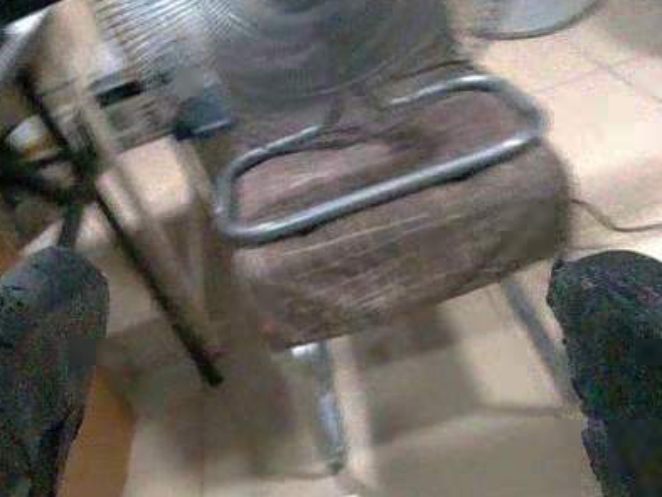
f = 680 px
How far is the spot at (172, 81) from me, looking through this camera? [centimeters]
72.9 cm.
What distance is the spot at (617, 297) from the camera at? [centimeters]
8.6 cm.
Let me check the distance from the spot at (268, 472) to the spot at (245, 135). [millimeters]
488 mm.
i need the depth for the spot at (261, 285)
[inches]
29.6 in.
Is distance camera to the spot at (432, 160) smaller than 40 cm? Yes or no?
No.
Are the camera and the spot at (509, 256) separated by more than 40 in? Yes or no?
No.
